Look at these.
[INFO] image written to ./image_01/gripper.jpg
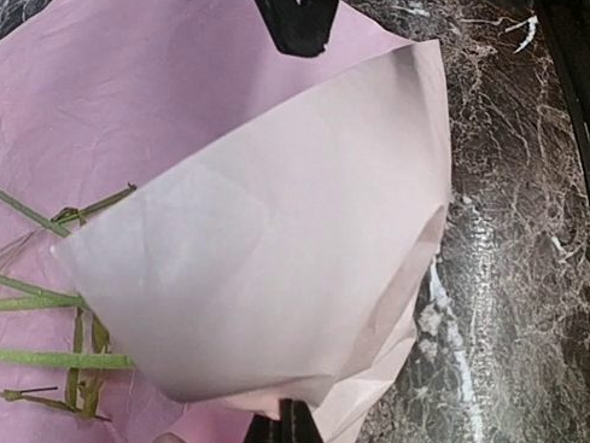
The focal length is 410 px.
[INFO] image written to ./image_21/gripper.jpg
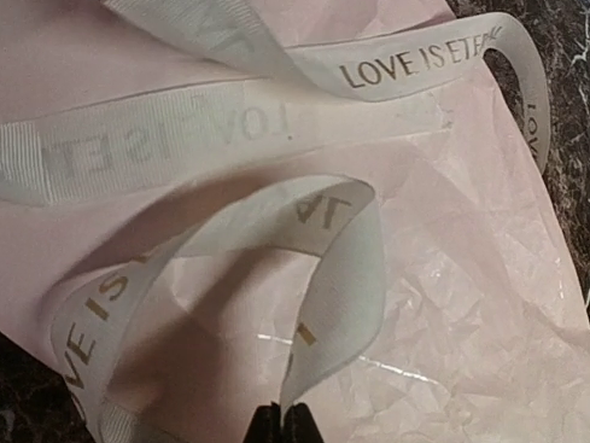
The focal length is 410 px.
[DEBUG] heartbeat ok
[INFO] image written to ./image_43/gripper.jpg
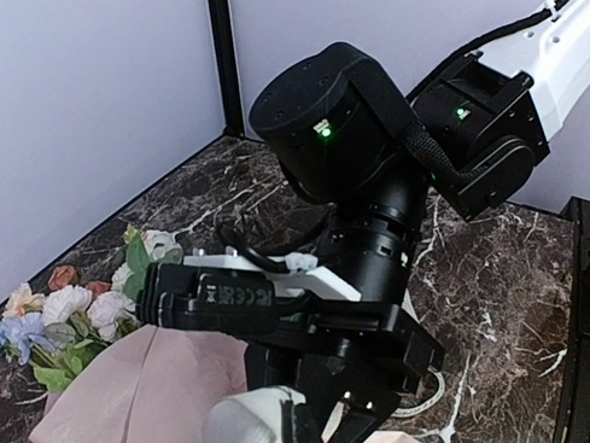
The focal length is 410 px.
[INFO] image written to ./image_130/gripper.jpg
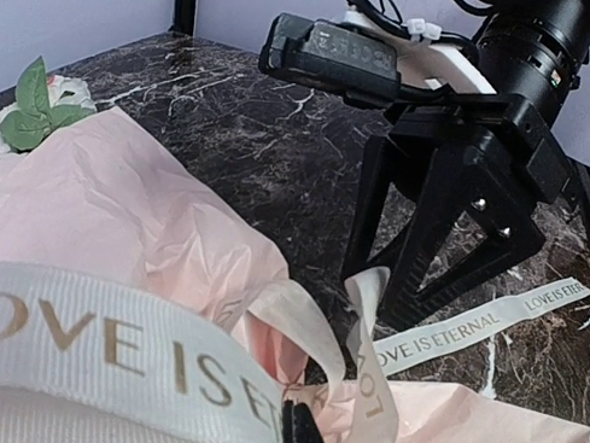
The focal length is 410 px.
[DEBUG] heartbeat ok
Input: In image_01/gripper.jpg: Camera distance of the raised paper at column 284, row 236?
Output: 71 millimetres
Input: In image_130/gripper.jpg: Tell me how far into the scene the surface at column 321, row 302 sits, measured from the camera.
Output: 270 millimetres
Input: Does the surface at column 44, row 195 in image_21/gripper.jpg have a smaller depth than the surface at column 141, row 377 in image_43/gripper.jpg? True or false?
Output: True
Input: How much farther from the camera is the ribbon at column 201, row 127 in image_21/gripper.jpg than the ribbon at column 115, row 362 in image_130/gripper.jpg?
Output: 64 millimetres
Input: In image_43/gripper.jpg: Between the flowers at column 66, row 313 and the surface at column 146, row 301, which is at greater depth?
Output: The flowers at column 66, row 313
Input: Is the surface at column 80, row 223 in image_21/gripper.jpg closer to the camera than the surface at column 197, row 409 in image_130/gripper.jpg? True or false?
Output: False
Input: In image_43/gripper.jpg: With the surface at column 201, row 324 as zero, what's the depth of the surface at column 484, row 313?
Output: 322 millimetres
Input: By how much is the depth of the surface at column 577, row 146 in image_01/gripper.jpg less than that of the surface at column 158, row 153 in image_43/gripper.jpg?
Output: 560 millimetres
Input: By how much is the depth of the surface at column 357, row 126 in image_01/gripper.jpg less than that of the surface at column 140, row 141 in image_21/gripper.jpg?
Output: 24 millimetres
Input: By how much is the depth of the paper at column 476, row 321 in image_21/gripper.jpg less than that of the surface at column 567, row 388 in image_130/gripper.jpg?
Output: 84 millimetres
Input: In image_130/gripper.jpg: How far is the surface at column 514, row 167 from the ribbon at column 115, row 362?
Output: 138 millimetres
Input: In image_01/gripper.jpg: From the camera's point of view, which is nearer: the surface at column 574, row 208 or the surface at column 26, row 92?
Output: The surface at column 574, row 208
